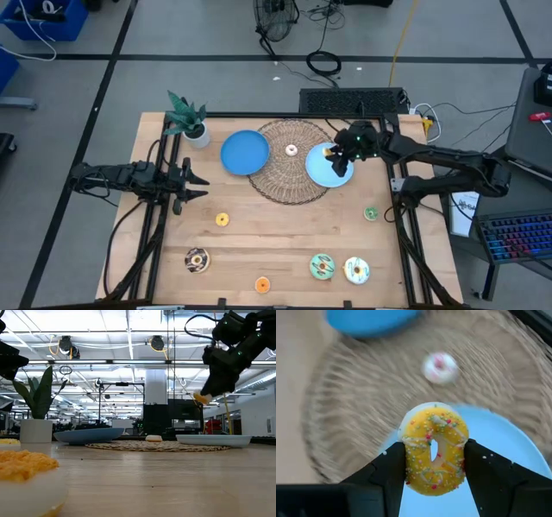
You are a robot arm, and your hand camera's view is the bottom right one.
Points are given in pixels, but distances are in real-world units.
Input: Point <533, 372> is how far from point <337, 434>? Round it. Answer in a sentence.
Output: They're about 28 centimeters apart.
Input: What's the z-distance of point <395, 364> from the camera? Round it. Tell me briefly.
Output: About 30 centimeters.
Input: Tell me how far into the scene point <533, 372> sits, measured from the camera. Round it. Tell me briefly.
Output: Approximately 25 centimeters.
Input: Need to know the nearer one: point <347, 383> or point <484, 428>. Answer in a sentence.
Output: I'd say point <484, 428>.
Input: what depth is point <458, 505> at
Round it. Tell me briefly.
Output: Maybe 19 centimeters.
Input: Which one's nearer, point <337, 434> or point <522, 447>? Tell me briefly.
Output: Point <522, 447>, by the look of it.
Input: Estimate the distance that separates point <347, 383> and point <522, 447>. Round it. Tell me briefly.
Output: Looks like 26 centimeters.
